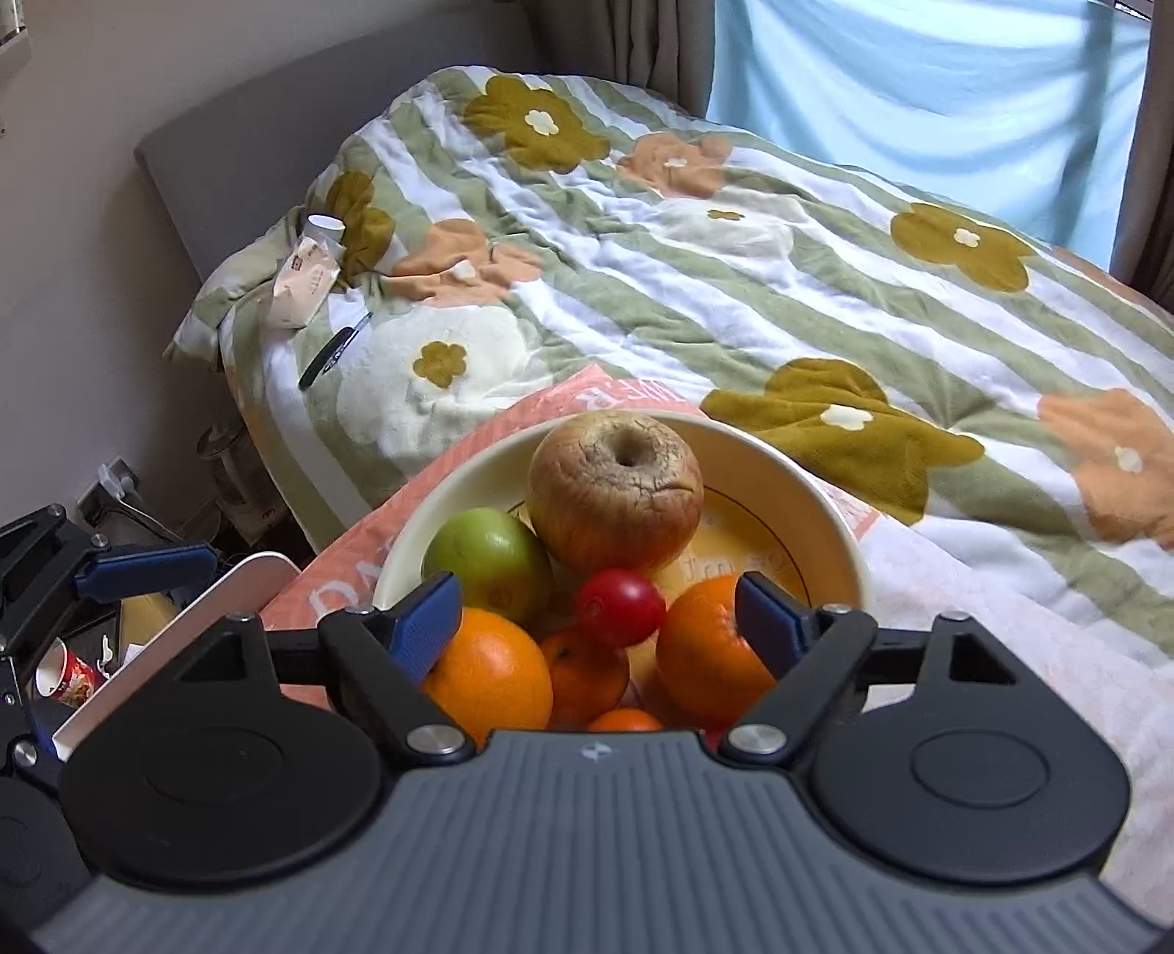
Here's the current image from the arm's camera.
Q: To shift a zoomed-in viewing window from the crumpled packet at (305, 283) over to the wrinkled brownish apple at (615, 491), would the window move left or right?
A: right
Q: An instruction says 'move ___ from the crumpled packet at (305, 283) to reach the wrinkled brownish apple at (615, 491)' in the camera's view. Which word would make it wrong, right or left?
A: left
